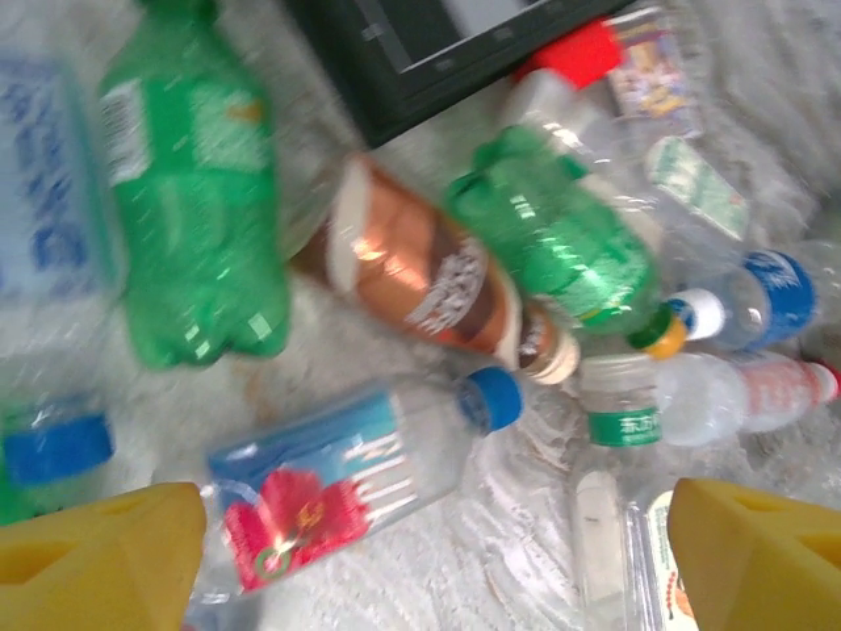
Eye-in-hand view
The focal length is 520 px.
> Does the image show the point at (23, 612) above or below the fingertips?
below
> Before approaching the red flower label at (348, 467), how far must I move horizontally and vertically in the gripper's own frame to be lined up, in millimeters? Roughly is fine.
33 left, 69 down
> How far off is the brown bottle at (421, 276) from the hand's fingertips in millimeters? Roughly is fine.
129
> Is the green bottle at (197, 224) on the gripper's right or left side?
left
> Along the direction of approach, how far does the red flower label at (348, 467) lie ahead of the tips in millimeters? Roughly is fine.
88
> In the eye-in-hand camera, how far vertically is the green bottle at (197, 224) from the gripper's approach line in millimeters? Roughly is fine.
22 up
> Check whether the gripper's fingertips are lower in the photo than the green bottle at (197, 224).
yes
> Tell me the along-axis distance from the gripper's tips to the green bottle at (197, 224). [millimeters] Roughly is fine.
112
